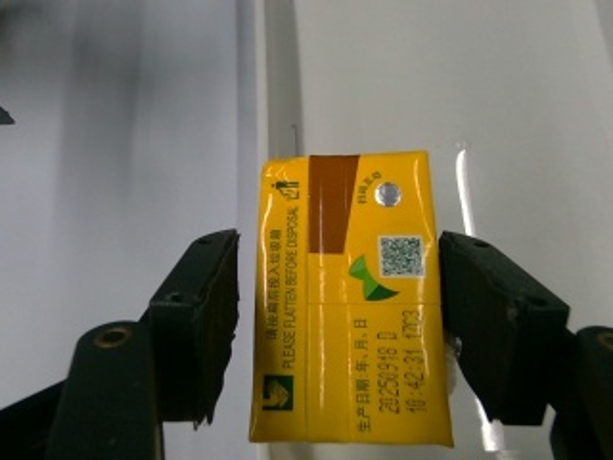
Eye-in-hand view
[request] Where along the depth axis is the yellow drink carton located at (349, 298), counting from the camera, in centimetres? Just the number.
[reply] 7.6
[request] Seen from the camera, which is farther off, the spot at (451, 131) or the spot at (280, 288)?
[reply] spot at (451, 131)
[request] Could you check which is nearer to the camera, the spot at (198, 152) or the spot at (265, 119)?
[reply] spot at (265, 119)
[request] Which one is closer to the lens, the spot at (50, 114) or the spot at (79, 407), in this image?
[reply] spot at (79, 407)
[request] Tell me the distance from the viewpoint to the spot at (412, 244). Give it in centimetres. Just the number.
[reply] 7.9
